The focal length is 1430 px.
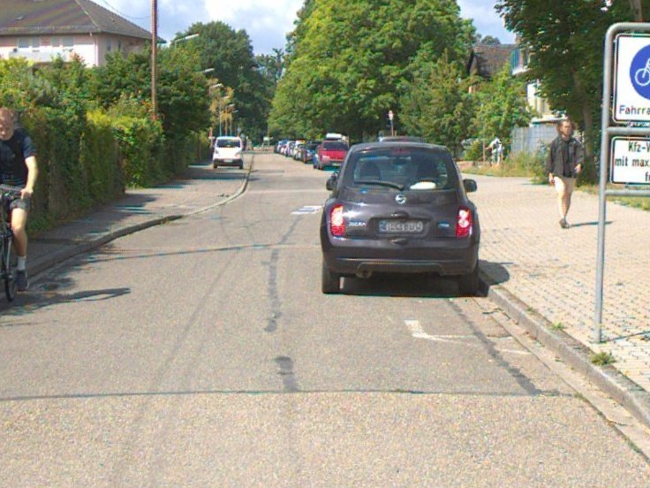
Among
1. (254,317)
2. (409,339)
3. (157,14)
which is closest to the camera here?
(409,339)

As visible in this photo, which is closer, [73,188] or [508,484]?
[508,484]

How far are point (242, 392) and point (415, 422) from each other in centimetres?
133

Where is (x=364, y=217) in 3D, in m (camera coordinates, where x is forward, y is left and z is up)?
(14.47, -0.40, 0.26)

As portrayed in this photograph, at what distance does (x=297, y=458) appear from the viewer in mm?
6913

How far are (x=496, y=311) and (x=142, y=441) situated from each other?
6.09 m

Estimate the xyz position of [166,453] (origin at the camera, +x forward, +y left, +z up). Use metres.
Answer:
(6.99, 0.77, -0.97)

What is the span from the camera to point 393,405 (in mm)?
8220

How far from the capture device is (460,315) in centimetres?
1262

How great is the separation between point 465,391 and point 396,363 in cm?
111

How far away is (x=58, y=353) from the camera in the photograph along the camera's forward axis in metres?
10.5

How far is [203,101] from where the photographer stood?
5935 centimetres

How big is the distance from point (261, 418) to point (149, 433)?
645mm

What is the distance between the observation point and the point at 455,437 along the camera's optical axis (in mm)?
7325

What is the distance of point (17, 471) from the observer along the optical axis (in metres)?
6.74

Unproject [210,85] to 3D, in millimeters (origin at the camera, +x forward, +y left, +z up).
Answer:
(60725, 4893, 6469)

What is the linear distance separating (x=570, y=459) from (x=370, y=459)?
958 mm

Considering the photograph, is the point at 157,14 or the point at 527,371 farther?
the point at 157,14

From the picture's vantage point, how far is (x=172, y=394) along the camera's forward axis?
8514 mm

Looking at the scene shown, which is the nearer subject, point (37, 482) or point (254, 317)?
point (37, 482)

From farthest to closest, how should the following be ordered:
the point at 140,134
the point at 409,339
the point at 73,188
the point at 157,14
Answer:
1. the point at 157,14
2. the point at 140,134
3. the point at 73,188
4. the point at 409,339

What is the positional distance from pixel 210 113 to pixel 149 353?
2091 inches

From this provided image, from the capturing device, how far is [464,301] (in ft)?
45.4
